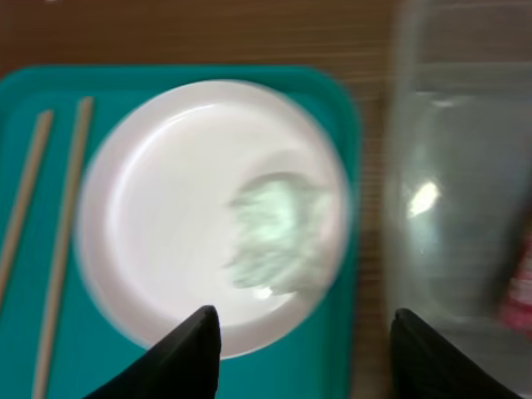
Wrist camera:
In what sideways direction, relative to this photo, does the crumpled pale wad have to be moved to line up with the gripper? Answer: Right.
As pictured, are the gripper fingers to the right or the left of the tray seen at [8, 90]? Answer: Right.
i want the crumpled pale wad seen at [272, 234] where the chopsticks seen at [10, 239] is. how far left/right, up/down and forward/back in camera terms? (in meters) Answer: Left: 0.205 meters, down: 0.008 meters and forward: 0.031 meters.
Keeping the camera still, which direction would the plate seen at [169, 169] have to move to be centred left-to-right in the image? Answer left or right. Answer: Right.
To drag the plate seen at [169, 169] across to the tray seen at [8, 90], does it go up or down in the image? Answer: Up.
